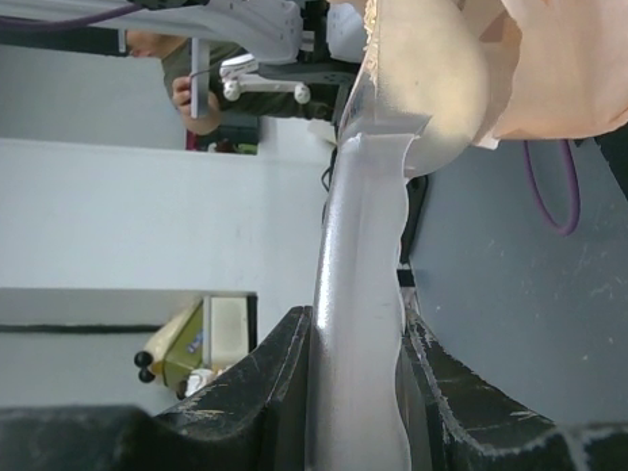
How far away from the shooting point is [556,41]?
16.7 centimetres

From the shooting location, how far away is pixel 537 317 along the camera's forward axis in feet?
1.463

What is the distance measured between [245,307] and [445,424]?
239.1cm

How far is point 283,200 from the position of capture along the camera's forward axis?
282.1cm

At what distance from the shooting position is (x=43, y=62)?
3.173 m

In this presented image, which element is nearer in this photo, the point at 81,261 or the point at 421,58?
the point at 421,58

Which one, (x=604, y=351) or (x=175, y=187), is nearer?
(x=604, y=351)

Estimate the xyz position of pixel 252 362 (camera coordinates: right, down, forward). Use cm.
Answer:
(-1.2, 2.4, 10.2)

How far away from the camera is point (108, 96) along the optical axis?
3112mm

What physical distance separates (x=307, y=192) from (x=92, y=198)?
3.444 feet

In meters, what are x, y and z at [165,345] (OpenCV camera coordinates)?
(-0.623, 0.468, 2.297)

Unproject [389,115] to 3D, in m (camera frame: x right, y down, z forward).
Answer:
(0.021, -0.033, 0.148)

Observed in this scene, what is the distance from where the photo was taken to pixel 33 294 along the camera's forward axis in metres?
2.356

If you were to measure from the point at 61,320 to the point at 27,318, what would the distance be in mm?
139

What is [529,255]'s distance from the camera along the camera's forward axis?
464 millimetres

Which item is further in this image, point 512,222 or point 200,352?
point 200,352

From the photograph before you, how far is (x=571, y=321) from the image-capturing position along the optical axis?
1.312ft

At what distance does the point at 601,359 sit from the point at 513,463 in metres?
0.382

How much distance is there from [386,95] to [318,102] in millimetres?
1489

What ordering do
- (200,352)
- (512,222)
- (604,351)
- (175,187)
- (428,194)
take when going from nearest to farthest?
(604,351) → (512,222) → (428,194) → (200,352) → (175,187)

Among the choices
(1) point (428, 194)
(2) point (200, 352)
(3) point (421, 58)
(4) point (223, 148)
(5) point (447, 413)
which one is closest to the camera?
(5) point (447, 413)

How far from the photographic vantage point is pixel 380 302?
0.124 meters

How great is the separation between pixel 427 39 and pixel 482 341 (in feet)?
1.494
